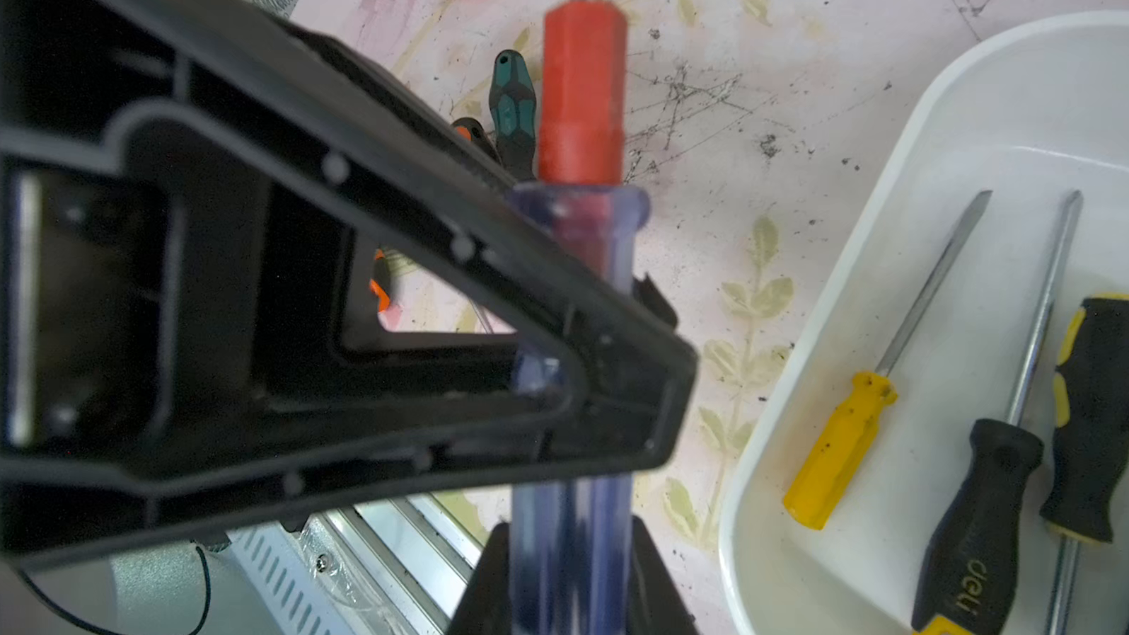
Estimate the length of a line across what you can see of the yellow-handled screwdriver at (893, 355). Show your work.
True size ≈ 16.5 cm
Opposite edges: (798, 521), (988, 190)
Size in pixels = √((988 - 798)² + (521 - 190)²) = 382 px
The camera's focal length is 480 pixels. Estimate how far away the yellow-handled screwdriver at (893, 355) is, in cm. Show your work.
Distance = focal length × true size / size in pixels = 480 × 16.5 / 382 = 20.7 cm
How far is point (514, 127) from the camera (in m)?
0.315
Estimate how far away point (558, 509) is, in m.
0.068
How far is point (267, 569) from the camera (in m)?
0.338
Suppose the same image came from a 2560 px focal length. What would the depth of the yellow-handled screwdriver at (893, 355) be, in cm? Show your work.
Distance = focal length × true size / size in pixels = 2560 × 16.5 / 382 = 110.6 cm
